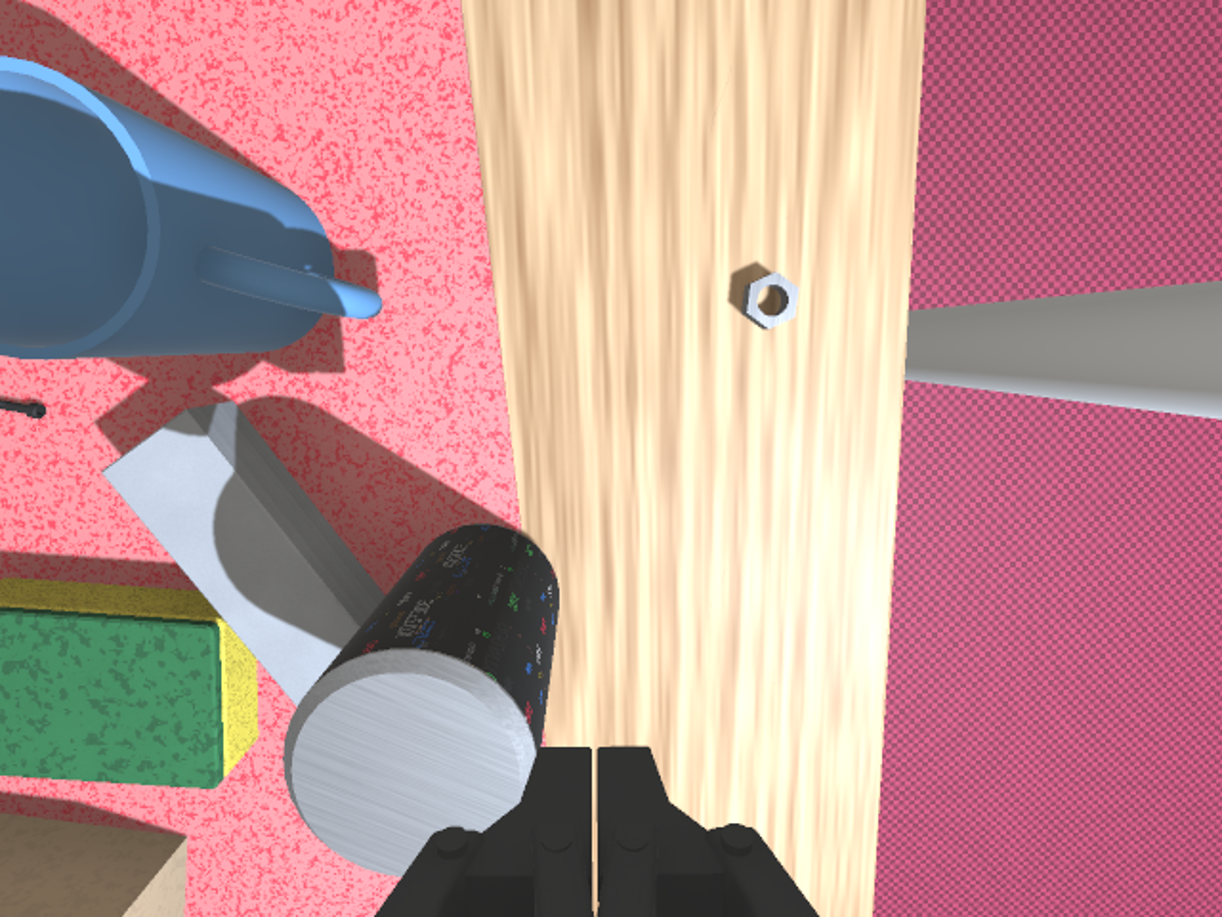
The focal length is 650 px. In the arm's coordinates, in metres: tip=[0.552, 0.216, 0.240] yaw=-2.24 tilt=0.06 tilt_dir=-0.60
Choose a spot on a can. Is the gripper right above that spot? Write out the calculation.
Can: at (430, 702)
Where the gripper would land: (593, 528)
Error right in the image ~ -0.041 m
Error up in the image ~ -0.008 m
Image right, in the arm's axes = (cos(yaw), sin(yaw)) = (cos(-2.24), sin(-2.24)) = (-0.620, -0.784)
Image up, in the arm's axes = (-sin(yaw), cos(yaw)) = (0.784, -0.620)
Move = error right * image right + error up * image up = -0.041 * (-0.620, -0.784) + (-0.008) * (0.784, -0.620) = (0.019, 0.037) m
New position = tip + move = (0.552, 0.216) + (0.019, 0.037) = (0.571, 0.253) m
Length of the move = sqrt(0.019**2 + 0.037**2) = 0.042 m
Lined up (within 0.02 m)? 0.042 >= 0.02, so no
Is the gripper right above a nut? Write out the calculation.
Nut: at (785, 295)
Where the gripper would land: (593, 528)
Error right in the image ~ 0.077 m
Error up in the image ~ 0.098 m
Image right, in the arm's axes = (cos(yaw), sin(yaw)) = (cos(-2.24), sin(-2.24)) = (-0.620, -0.784)
Image up, in the arm's axes = (-sin(yaw), cos(yaw)) = (0.784, -0.620)
Move = error right * image right + error up * image up = 0.077 * (-0.620, -0.784) + 0.098 * (0.784, -0.620) = (0.029, -0.121) m
New position = tip + move = (0.552, 0.216) + (0.029, -0.121) = (0.581, 0.095) m
Length of the move = sqrt(0.029**2 + (-0.121)**2) = 0.124 m
Lined up (within 0.02 m)? 0.124 >= 0.02, so no
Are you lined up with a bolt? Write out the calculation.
Bolt: at (10, 405)
Where the gripper would land: (593, 528)
Error right in the image ~ -0.238 m
Error up in the image ~ 0.055 m
Image right, in the arm's axes = (cos(yaw), sin(yaw)) = (cos(-2.24), sin(-2.24)) = (-0.620, -0.784)
Image up, in the arm's axes = (-sin(yaw), cos(yaw)) = (0.784, -0.620)
Move = error right * image right + error up * image up = -0.238 * (-0.620, -0.784) + 0.055 * (0.784, -0.620) = (0.191, 0.152) m
New position = tip + move = (0.552, 0.216) + (0.191, 0.152) = (0.743, 0.368) m
Length of the move = sqrt(0.191**2 + 0.152**2) = 0.244 m
Lined up (within 0.02 m)? 0.244 >= 0.02, so no
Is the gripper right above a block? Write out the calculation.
Block: at (249, 541)
Where the gripper would land: (593, 528)
Error right in the image ~ -0.131 m
Error up in the image ~ 0.006 m, after correcting for the viewing angle (in raw pixels, the point is below the landing spot)
Image right, in the arm's axes = (cos(yaw), sin(yaw)) = (cos(-2.24), sin(-2.24)) = (-0.620, -0.784)
Image up, in the arm's axes = (-sin(yaw), cos(yaw)) = (0.784, -0.620)
Move = error right * image right + error up * image up = -0.131 * (-0.620, -0.784) + 0.006 * (0.784, -0.620) = (0.086, 0.099) m
New position = tip + move = (0.552, 0.216) + (0.086, 0.099) = (0.638, 0.315) m
Length of the move = sqrt(0.086**2 + 0.099**2) = 0.131 m
Lined up (within 0.02 m)? 0.131 >= 0.02, so no
